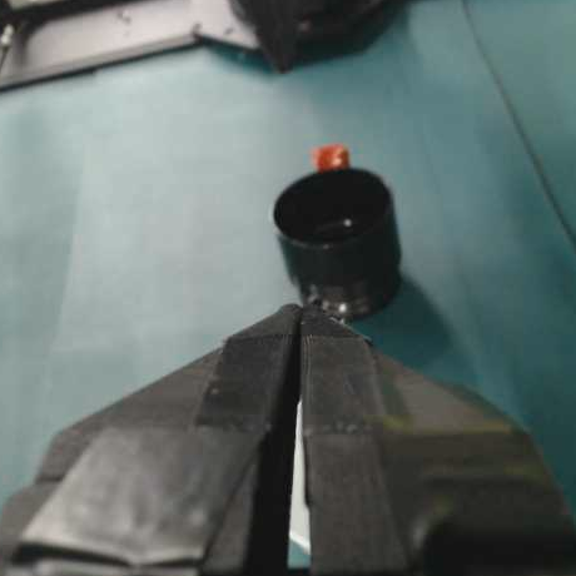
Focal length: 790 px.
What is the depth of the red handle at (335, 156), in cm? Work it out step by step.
Physical span ~ 2.3 cm
Edges: (313, 160), (348, 154)
Span in pixels = sqrt((348 - 313)**2 + (160 - 154)**2) = 36 px
Depth = focal length * physical span / span in pixels = 790 * 2.3 / 36 = 50.5 cm
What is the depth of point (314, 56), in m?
0.719
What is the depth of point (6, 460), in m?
0.452
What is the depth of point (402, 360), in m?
0.448
